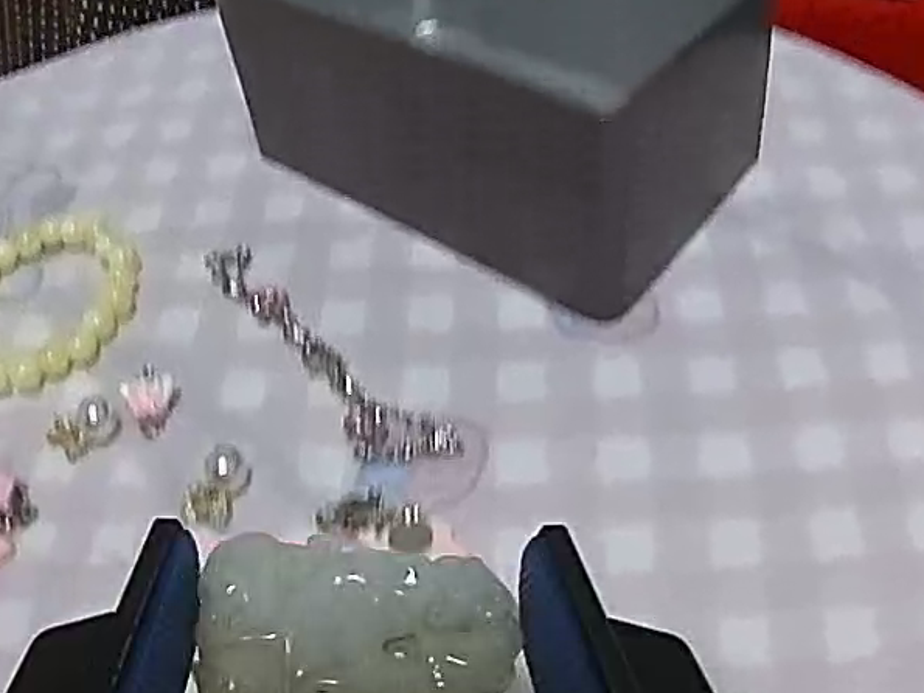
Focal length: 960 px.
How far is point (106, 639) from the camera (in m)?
0.092
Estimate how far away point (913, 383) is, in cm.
21.4
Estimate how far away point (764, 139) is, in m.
0.286
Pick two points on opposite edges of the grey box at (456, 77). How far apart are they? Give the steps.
Physical span ≈ 16.5 cm
Endpoints: (220, 12), (754, 160)
Span in pixels = √((754 − 220)² + (160 − 12)²) = 554 px
